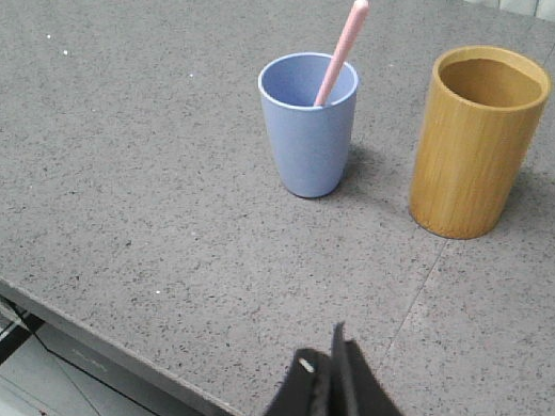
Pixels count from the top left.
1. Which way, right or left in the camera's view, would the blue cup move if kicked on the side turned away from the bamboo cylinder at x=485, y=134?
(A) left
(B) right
(B)
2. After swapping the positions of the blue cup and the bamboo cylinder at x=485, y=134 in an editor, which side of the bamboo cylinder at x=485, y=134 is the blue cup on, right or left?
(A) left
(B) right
(B)
